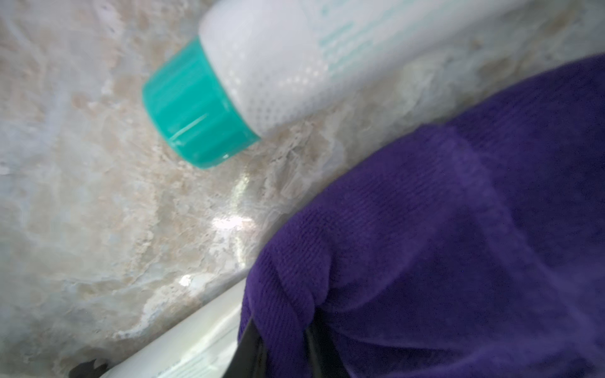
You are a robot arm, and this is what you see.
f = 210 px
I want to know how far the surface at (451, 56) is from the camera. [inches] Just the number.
2.6
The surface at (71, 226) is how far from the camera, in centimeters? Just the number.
10.5
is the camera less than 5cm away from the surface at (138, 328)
no
